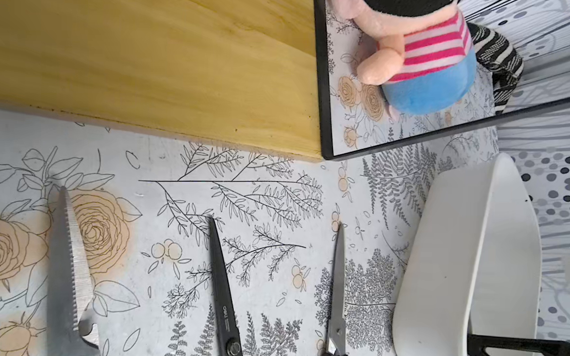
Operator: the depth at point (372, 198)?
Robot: 340mm
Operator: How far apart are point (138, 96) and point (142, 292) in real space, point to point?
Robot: 98mm
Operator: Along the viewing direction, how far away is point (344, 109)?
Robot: 323mm
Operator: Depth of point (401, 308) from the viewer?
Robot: 329mm
